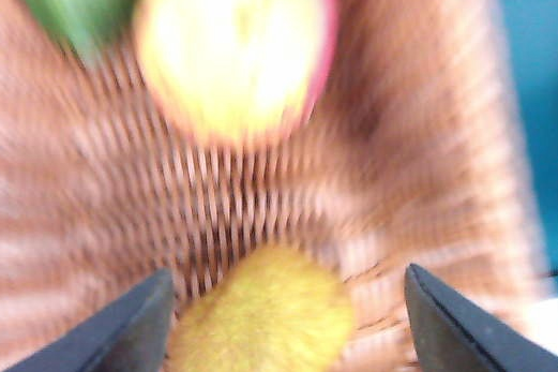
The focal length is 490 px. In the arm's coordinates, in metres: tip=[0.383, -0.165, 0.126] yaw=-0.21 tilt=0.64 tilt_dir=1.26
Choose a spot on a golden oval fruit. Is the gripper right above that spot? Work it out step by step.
Golden oval fruit: pixel (262, 336)
Where the gripper would land: (284, 286)
Offset right in the image ≈ -0.007 m
Offset up in the image ≈ -0.016 m
Image right, in the arm's axes = (cos(yaw), sin(yaw)) = (cos(-0.21), sin(-0.21)) = (0.978, -0.208)
Image up, in the arm's axes = (-sin(yaw), cos(yaw)) = (0.208, 0.978)
Move = offset right × image right + offset up × image up = -0.007 × (0.978, -0.208) + (-0.016) × (0.208, 0.978) = (-0.010, -0.014) m
Goal = tip + move = (0.383, -0.165) + (-0.010, -0.014) = (0.373, -0.179) m
Distance to move = √((-0.010)² + (-0.014)²) = 0.017 m
Lined up (within 0.02 m)? 0.017 < 0.02, so yes
